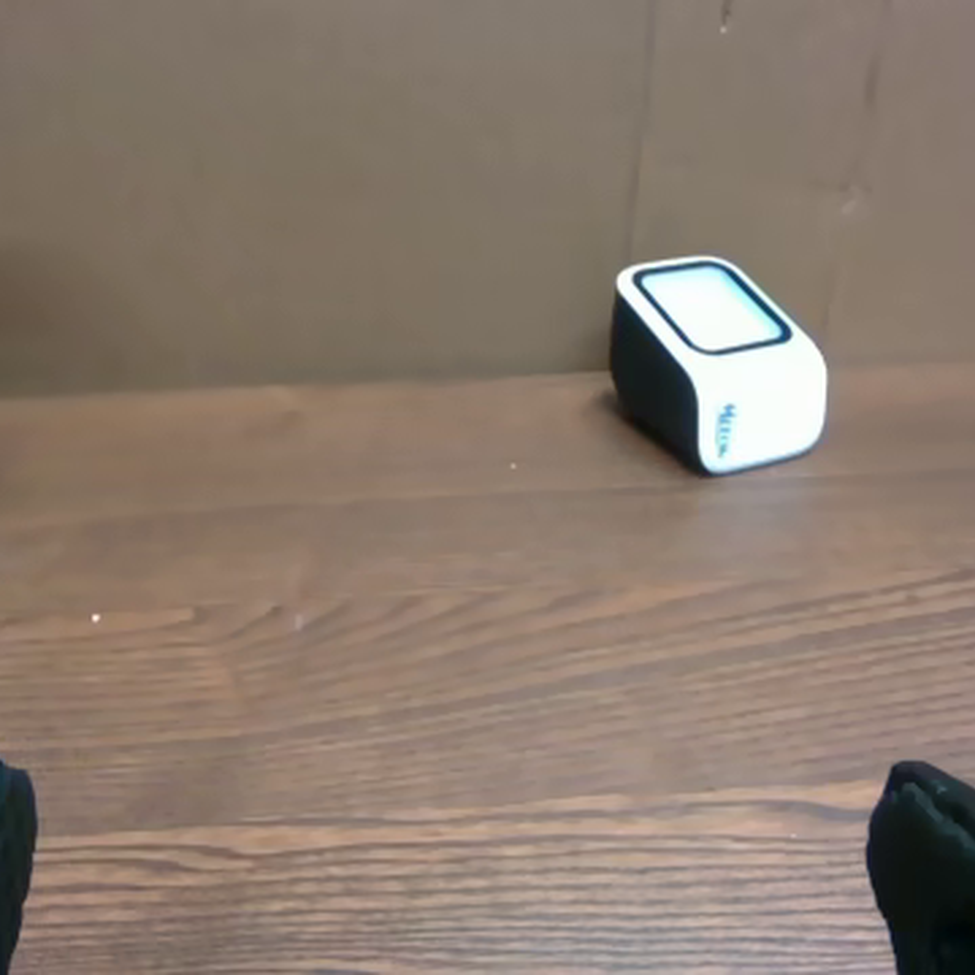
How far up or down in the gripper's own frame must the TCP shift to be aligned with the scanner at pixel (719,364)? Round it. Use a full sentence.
The TCP, moving up or down in gripper coordinates to center on the scanner at pixel (719,364), needs to go 3 inches down.
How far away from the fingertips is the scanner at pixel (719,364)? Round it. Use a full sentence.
From the end effector fingertips to the scanner at pixel (719,364) it is 17 inches.
